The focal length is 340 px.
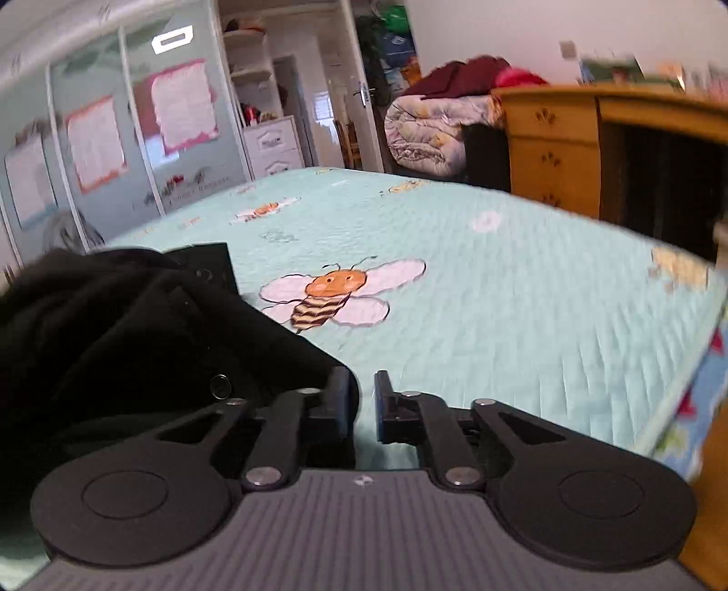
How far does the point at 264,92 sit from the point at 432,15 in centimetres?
142.0

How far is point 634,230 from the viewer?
0.86 metres

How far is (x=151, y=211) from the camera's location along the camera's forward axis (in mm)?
1922

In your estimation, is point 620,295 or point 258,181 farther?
point 258,181

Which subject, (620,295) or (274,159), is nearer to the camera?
(620,295)

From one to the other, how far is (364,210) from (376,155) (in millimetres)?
1987

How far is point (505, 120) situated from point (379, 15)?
1803mm

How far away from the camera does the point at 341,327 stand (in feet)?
0.91

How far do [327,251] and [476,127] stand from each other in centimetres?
92.1

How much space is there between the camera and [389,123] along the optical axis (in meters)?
1.45

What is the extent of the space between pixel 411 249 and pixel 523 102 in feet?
3.00

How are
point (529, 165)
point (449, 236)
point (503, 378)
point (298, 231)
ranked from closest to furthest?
point (503, 378) < point (449, 236) < point (298, 231) < point (529, 165)

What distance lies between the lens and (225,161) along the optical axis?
2.02m

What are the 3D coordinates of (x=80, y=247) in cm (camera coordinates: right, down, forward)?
(-200.9, -36.4, 174.0)

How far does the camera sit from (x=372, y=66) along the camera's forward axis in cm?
218.0

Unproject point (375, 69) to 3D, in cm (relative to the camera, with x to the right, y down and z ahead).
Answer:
(7.9, -178.9, 219.7)

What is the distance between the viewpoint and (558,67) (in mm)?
1073

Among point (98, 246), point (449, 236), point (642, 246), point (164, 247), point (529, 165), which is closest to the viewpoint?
point (642, 246)

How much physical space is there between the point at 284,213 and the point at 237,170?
5.595 feet

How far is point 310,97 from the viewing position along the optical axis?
300.5cm

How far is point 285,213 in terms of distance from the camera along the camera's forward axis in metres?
0.69

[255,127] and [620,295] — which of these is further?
[255,127]

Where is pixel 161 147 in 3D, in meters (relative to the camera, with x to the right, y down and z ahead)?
(-1.358, -1.009, 1.788)
